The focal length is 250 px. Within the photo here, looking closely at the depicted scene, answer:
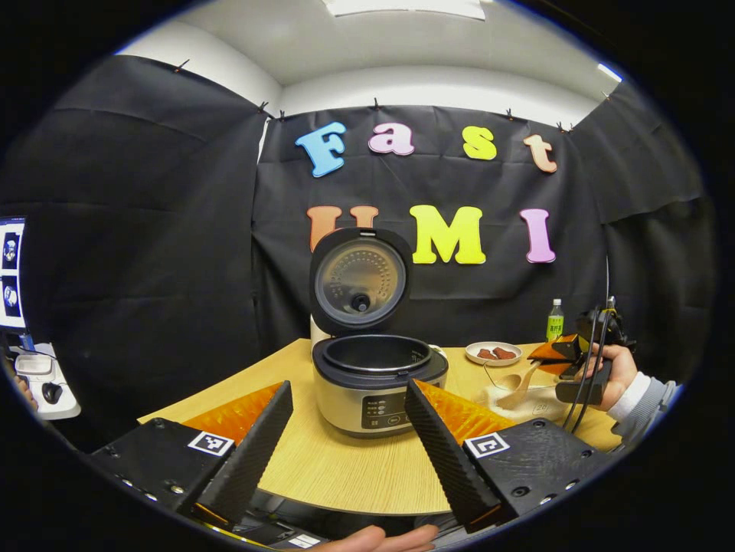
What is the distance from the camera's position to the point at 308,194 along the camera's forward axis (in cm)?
101.4

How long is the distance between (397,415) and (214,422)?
28.8cm

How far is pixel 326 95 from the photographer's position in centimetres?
112.7

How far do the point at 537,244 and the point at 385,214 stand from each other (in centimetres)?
69.6

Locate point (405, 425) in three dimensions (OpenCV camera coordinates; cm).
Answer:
(6.0, 25.7, 30.2)

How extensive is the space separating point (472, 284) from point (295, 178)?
94.9cm

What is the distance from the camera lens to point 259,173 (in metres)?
1.01

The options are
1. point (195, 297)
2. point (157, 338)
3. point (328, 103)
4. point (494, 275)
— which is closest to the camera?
point (157, 338)

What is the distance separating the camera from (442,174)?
0.96 m

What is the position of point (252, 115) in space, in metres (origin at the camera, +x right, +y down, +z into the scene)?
(-0.581, -0.944, 0.889)

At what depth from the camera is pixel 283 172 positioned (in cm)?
102.2

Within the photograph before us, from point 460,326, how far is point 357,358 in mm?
629

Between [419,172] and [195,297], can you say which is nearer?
[195,297]

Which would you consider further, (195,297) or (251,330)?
(251,330)

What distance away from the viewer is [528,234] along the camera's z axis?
89.6 centimetres

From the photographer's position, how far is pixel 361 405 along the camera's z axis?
288mm

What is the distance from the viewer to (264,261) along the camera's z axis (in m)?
1.00

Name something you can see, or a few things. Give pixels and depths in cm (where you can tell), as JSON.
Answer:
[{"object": "wooden spoon", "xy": [517, 381]}, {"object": "plate", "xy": [494, 353], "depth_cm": 66.2}, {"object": "green bottle", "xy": [555, 320], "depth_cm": 59.9}, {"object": "rice cooker", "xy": [376, 383], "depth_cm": 29.4}, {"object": "wooden table", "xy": [344, 471]}]
